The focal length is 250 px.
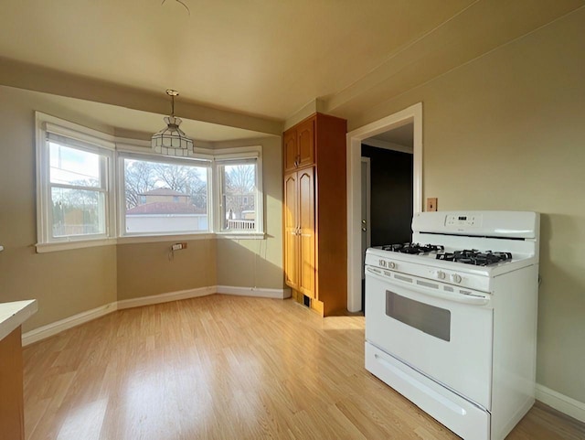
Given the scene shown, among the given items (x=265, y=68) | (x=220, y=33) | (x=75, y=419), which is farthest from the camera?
(x=265, y=68)

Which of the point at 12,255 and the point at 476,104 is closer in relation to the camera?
the point at 476,104

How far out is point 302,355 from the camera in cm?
212

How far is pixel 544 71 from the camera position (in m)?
1.54

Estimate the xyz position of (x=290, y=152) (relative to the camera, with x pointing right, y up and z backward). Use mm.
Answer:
(-31, 929, -3375)

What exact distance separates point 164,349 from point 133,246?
5.41 ft

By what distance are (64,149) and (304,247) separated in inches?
115

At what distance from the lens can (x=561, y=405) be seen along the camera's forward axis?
58.9 inches

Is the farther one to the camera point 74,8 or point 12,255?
point 12,255

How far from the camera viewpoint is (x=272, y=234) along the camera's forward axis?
11.9 ft

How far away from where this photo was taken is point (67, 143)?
2.68 m

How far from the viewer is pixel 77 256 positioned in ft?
8.99

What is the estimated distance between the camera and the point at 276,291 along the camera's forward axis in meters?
3.60

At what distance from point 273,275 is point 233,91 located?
8.00 feet

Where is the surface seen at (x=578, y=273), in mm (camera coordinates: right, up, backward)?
(1684, -318, -1448)

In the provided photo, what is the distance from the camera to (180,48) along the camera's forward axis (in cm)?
192

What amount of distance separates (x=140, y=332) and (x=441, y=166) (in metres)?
3.30

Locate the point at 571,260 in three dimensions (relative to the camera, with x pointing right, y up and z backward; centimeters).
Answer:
(167, -24, -147)

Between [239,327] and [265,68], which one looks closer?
[265,68]

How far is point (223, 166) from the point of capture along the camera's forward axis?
3.82m

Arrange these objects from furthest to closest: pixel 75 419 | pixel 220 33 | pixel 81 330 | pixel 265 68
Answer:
pixel 81 330, pixel 265 68, pixel 220 33, pixel 75 419

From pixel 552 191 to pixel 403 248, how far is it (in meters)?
0.92

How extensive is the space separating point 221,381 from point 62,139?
294 cm
